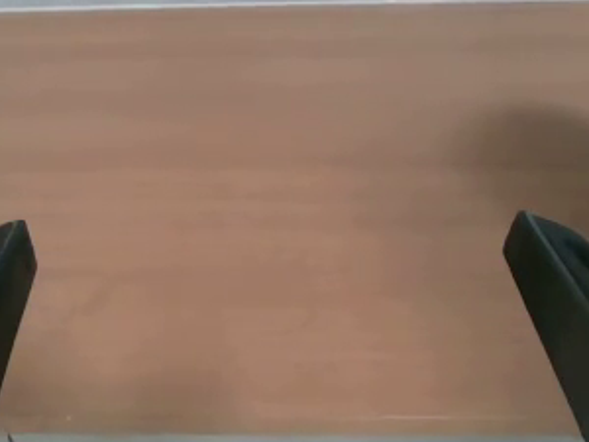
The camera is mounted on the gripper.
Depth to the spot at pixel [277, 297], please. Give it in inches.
17.9

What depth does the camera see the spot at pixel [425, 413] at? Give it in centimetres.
39.0

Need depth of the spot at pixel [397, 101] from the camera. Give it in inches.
26.5

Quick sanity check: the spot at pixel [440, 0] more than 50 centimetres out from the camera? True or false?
True

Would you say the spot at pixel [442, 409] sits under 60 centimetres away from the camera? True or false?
True

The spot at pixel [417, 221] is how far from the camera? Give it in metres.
0.528

